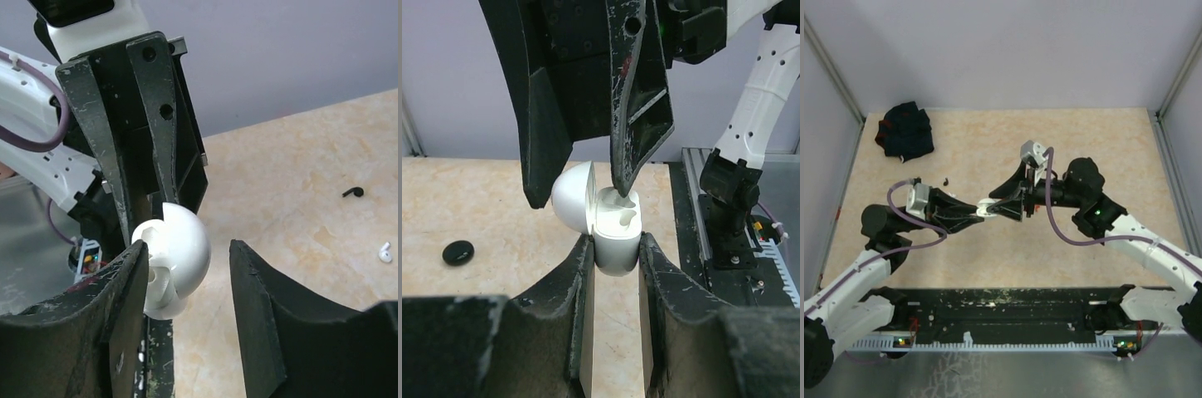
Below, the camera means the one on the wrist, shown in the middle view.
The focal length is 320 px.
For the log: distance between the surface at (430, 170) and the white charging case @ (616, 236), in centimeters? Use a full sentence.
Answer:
Measured in 3D, the distance from the surface at (430, 170) to the white charging case @ (616, 236) is 79.0 centimeters.
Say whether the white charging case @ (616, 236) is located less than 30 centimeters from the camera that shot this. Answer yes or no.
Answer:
Yes
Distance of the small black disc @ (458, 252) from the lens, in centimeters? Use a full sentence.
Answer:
The range from the camera to the small black disc @ (458, 252) is 54.2 centimeters.
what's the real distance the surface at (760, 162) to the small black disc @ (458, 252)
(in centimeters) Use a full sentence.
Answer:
Measured point to point, the surface at (760, 162) and the small black disc @ (458, 252) are 49.4 centimeters apart.
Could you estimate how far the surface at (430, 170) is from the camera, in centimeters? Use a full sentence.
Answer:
The z-distance from the camera to the surface at (430, 170) is 79.4 centimeters.
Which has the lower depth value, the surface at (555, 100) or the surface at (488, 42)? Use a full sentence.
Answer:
Comparing the surface at (555, 100) and the surface at (488, 42), the smaller distance from the camera belongs to the surface at (555, 100).
